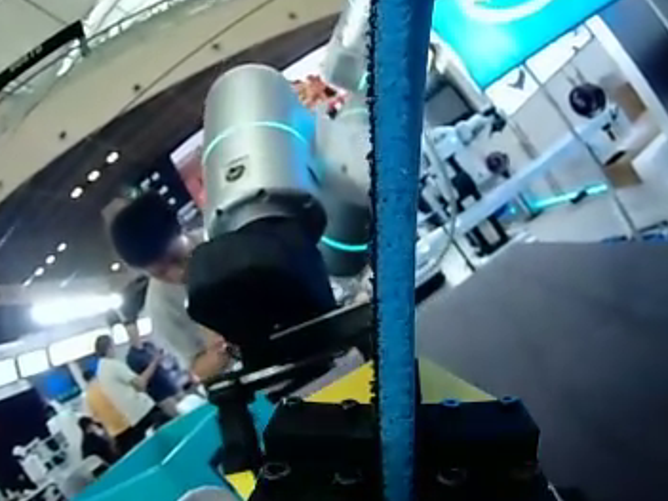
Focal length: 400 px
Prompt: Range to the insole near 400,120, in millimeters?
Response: Roughly 55mm

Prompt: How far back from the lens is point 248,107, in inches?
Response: Roughly 12.7in

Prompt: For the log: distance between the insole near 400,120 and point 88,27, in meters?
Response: Roughly 6.992m

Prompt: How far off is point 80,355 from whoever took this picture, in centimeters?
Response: Roughly 547.5cm

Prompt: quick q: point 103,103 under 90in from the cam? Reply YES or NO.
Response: NO

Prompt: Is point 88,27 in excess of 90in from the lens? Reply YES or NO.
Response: YES

